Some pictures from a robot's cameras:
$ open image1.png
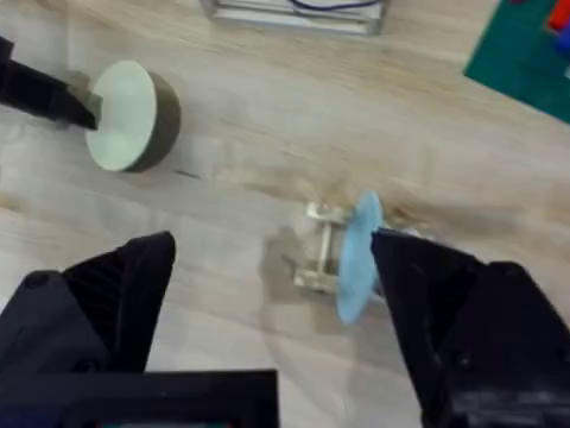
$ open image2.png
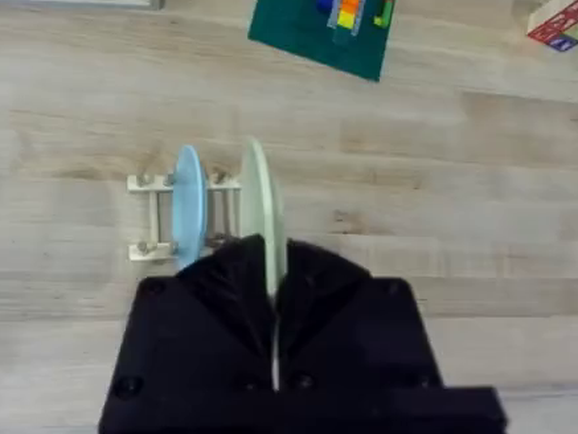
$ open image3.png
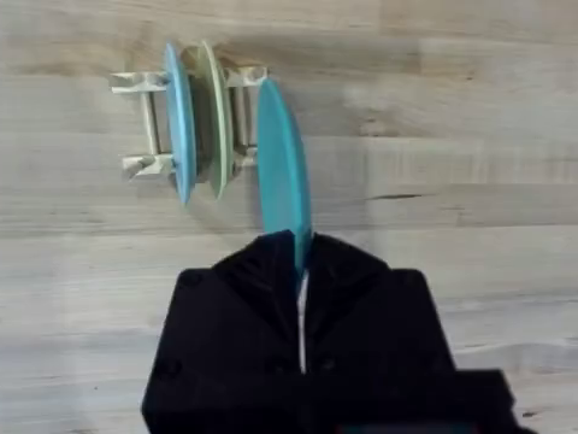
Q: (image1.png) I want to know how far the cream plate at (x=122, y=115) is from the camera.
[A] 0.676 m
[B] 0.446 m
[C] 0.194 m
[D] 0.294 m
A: B
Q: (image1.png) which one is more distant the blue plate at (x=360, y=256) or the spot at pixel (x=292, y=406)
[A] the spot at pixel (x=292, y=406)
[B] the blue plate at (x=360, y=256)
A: A
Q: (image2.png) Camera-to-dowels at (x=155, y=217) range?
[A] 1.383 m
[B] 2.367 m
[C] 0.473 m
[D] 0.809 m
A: C
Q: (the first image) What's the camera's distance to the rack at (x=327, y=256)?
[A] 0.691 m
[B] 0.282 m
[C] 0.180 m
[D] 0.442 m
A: D
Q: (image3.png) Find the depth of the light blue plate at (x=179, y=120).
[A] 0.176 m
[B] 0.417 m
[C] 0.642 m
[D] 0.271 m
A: D
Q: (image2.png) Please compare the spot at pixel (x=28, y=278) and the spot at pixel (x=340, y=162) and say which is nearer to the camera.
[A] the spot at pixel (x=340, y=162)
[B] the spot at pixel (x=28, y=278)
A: B
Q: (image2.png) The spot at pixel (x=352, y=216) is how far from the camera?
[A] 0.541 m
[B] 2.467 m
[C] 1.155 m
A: A
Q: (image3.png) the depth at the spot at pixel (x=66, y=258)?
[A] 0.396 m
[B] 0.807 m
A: A
